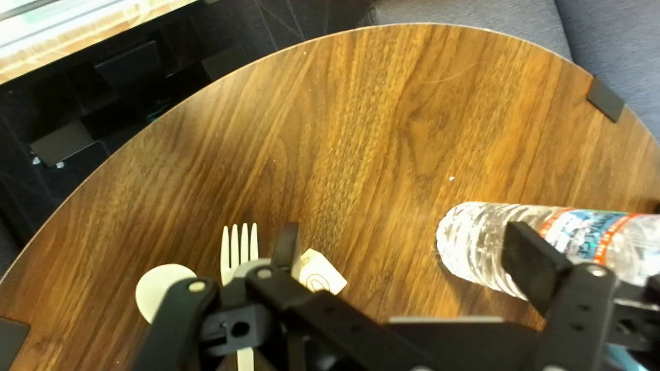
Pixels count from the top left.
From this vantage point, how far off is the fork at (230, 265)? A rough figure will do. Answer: 25 centimetres or so.
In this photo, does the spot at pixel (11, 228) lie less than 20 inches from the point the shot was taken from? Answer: no
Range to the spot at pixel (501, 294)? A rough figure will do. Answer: Somewhere near 34 centimetres.
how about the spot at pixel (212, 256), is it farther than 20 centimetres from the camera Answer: yes
